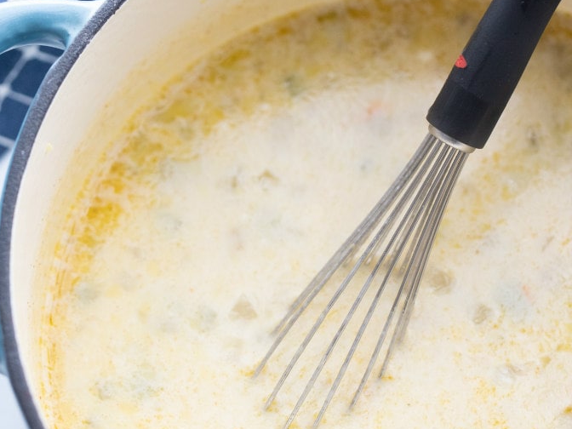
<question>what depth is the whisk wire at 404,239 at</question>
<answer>52.6 cm.</answer>
